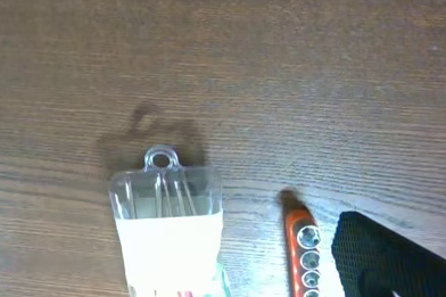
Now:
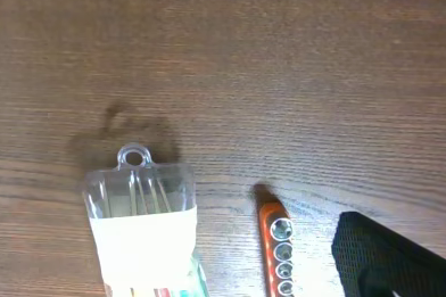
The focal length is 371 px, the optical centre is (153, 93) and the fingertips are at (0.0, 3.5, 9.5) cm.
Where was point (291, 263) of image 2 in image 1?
[317, 272]
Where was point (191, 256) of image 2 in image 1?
[216, 261]
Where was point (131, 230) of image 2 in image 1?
[157, 232]
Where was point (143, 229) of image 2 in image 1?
[169, 231]
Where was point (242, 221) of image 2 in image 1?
[268, 227]
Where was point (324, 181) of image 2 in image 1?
[354, 189]
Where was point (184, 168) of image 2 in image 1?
[211, 172]
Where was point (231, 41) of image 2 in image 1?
[261, 45]
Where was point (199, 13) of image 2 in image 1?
[230, 16]
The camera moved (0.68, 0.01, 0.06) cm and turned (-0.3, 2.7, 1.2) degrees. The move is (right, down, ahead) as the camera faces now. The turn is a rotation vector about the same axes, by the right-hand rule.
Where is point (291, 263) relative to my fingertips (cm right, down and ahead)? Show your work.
Match in image 1: (317, 272)
Lens distortion: small
Without the rotation = (317, 272) rotated by (0.3, -2.7, -1.2) degrees = (300, 263)
Disparity in x = 300 - 291 = 9 px, too small to triangulate
Estimated depth ≈ 24.3 cm
Right of the camera ≈ 9.1 cm
Down from the camera ≈ 11.3 cm
From the fingertips = (right, down, depth) - fingertips = (9.1, 11.3, 24.3) - (0.0, 3.5, 9.5) = (9.1, 7.8, 14.8) cm
If I closed now, would that point be between the fingertips? no
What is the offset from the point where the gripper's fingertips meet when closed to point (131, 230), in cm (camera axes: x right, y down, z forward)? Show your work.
Match in image 1: (157, 232)
Lens distortion: small
Without the rotation = (157, 232) rotated by (0.3, -2.7, -1.2) degrees = (142, 230)
Disparity in x = 142 - 131 = 11 px
Pixels from centre = 142 - 153 = -11 px
Depth = (focal length * move right - pixels from centre * move ahead) / disparity = (371 * 0.68 - (-11) * 0.06) / 11 = (252.28 - (-0.66)) / 11 = 252.94 / 11 = 23.0 cm
Right of the camera = (x - centre x) * depth / focal length = (131 - 153) * 23.0 / 371 = -1.4 cm
Down from the camera = (y - centre y) * depth / focal length = (230 - 93) * 23.0 / 371 = 8.5 cm
From the fingertips = (right, down, depth) - fingertips = (-1.4, 8.5, 23.0) - (0.0, 3.5, 9.5) = (-1.4, 5.0, 13.5) cm
If I closed now, would that point be between the fingertips? no
